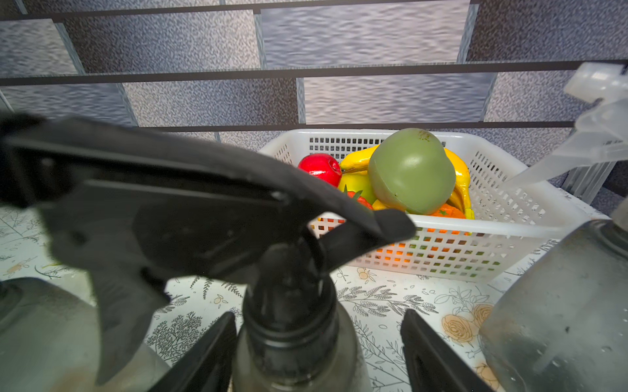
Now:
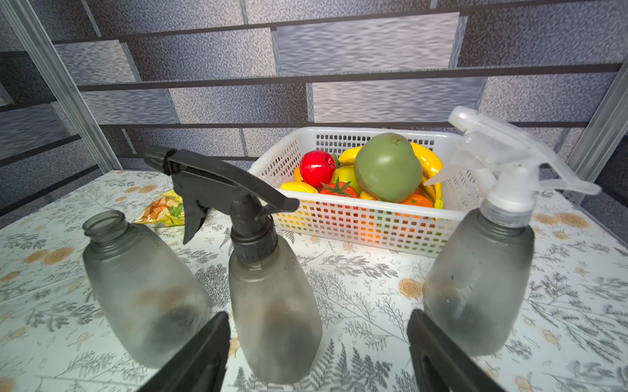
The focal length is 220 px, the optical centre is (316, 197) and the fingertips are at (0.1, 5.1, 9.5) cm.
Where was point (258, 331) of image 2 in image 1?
out of view
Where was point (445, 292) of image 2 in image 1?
[536, 345]
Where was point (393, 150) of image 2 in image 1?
[424, 148]
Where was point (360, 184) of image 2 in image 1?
[379, 193]
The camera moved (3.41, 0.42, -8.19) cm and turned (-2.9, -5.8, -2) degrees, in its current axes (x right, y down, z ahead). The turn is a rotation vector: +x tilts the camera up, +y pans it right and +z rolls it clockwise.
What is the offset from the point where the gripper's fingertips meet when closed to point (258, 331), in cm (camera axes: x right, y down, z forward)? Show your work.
In image 1: out of view, so can't triangulate
Estimated depth ≈ 17.0 cm
Right of the camera ≈ -4.5 cm
Down from the camera ≈ 9.7 cm
Offset = (right, down, depth) − fingertips = (-4.5, 9.7, 17.0) − (0.1, 5.1, 9.5) = (-4.6, 4.6, 7.5) cm
Between the fingers? no
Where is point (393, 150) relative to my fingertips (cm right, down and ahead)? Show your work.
In image 1: (424, 148)
Lens distortion: small
Corrected for the turn = (424, 148) rotated by (2.9, 5.8, 2) degrees = (457, 137)
Shift in x = 457 − 393 = 64 px
Pixels from centre = 457 − 316 = 141 px
Depth = (focal length × move right − pixels from centre × move ahead) ÷ shift = (220 × 3.41 − 141 × (-8.19)) ÷ 64 = (750.2 − (-1154.79)) ÷ 64 = 1904.99 ÷ 64 = 29.8 cm
Right of the camera ≈ 10.4 cm
Down from the camera ≈ -6.0 cm
Offset = (right, down, depth) − fingertips = (10.4, -6.0, 29.8) − (0.1, 5.1, 9.5) = (10.3, -11.1, 20.3) cm
Between the fingers? no
